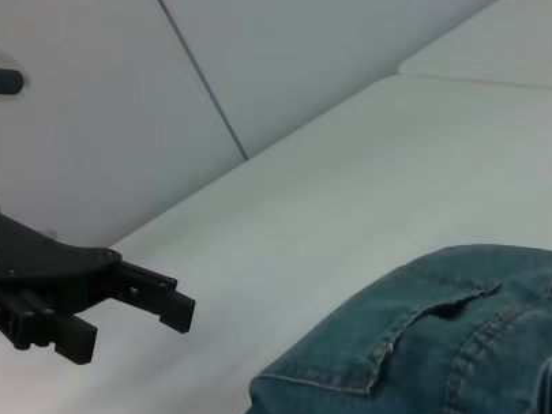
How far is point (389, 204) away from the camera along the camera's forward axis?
25.64 inches

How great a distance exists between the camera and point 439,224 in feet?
1.918

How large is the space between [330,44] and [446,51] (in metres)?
0.132

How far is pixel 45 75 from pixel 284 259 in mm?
326

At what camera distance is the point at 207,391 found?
538 millimetres

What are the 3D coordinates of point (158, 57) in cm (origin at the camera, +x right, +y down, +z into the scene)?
(-12.0, -15.3, 84.9)

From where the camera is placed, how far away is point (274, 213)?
74.9 cm

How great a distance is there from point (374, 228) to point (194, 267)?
0.183m

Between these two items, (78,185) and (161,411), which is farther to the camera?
(78,185)

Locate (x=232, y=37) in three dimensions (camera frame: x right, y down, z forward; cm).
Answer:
(-4.6, -18.0, 87.5)

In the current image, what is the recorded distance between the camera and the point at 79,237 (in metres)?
0.875

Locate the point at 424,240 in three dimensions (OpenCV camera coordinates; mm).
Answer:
(104, 23, 573)

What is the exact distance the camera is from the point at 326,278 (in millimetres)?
595

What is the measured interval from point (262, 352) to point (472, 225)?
0.166 meters

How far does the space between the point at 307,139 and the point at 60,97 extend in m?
0.256

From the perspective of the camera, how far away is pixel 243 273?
2.198ft

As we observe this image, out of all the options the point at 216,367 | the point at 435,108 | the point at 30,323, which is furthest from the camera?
the point at 435,108

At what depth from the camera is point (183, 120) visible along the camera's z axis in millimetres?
878

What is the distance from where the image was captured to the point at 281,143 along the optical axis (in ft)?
3.011

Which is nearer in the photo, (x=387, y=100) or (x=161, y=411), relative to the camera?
(x=161, y=411)

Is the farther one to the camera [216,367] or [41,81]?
[41,81]

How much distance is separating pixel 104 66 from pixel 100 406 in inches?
14.65

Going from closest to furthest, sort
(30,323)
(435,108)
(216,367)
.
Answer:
(30,323), (216,367), (435,108)
